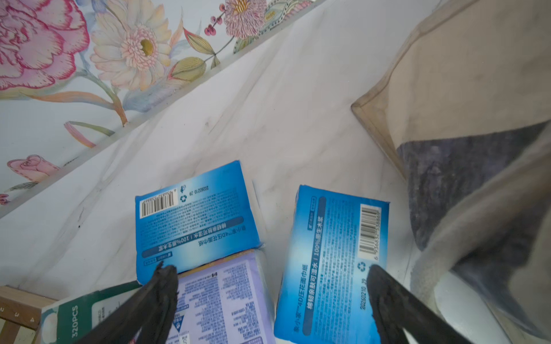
**Question:** Say whether the blue tissue pack @ (196, 224) is less than 20 centimetres from the pincer tips. Write 1 for yes and 0 for no.
**Answer:** 1

